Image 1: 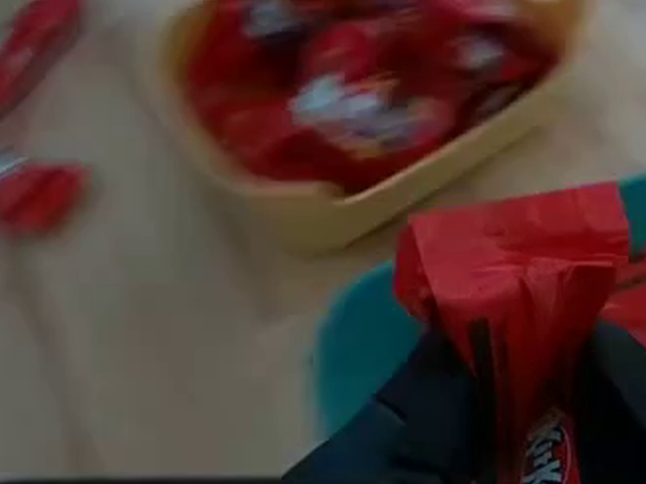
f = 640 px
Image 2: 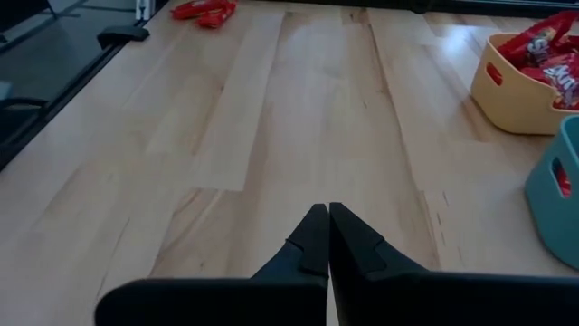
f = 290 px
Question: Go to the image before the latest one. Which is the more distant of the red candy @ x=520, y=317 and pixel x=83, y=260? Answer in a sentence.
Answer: Comparing pixel x=83, y=260 and the red candy @ x=520, y=317, the more distant object is pixel x=83, y=260.

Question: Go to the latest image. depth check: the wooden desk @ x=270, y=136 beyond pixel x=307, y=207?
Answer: Yes

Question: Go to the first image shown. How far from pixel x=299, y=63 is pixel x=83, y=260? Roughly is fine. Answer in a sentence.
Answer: The segment joining pixel x=83, y=260 and pixel x=299, y=63 has a length of 0.12 m.

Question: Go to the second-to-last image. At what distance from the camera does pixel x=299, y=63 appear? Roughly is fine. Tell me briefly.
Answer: In camera coordinates, pixel x=299, y=63 has a depth of 0.24 m.

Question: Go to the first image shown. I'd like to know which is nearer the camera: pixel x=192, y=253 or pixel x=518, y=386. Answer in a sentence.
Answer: Between pixel x=192, y=253 and pixel x=518, y=386, the one more in the foreground is pixel x=518, y=386.

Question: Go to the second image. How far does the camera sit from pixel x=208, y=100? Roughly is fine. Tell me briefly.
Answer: By my estimate, pixel x=208, y=100 is 0.31 m from the camera.

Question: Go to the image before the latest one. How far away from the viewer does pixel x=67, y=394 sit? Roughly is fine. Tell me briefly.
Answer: The range from the camera to pixel x=67, y=394 is 0.25 m.

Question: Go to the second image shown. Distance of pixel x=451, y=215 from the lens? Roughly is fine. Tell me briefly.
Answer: Pixel x=451, y=215 sits 0.22 m from the camera.

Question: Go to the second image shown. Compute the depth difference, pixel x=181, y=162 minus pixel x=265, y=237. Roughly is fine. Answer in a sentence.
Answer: The distance from the camera to pixel x=181, y=162 exceeds that to pixel x=265, y=237 by 0.04 m.

